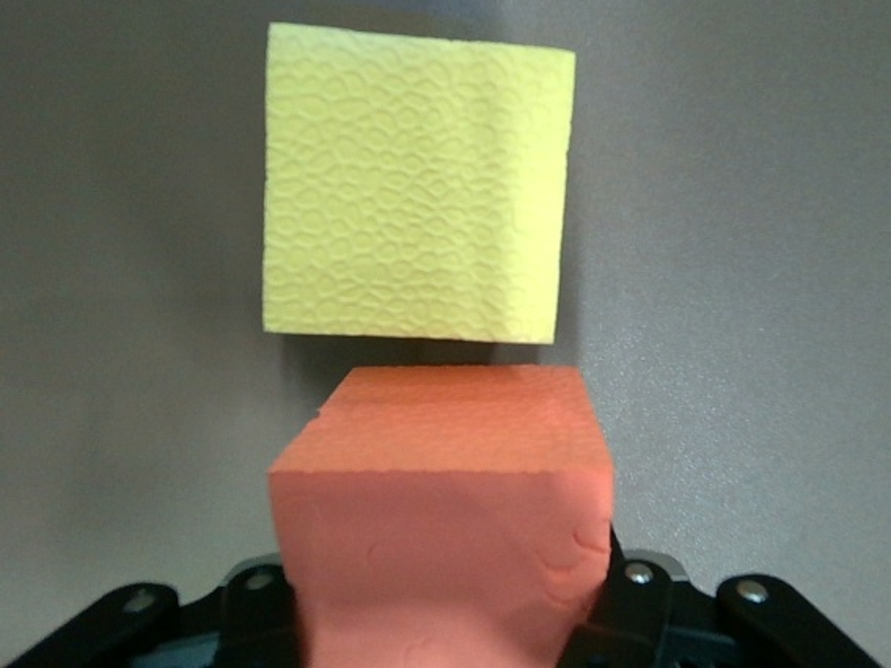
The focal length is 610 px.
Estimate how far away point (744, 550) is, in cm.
20.1
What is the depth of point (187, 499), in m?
0.195
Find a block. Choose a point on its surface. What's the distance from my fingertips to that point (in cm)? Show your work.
Where the fingertips would meet: at (466, 514), depth ≈ 16.4 cm
Block: at (445, 494), depth ≈ 10.4 cm
Forward = object depth − fingertip depth = 10.4 − 16.4 = -6.0 cm
Right of the fingertips ≈ 0.0 cm
Down from the fingertips ≈ -2.5 cm
Distance = √(forward² + right² + down²) = √((-6.0)² + 0.0² + (-2.5)²) = 6.5 cm
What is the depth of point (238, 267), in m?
0.187
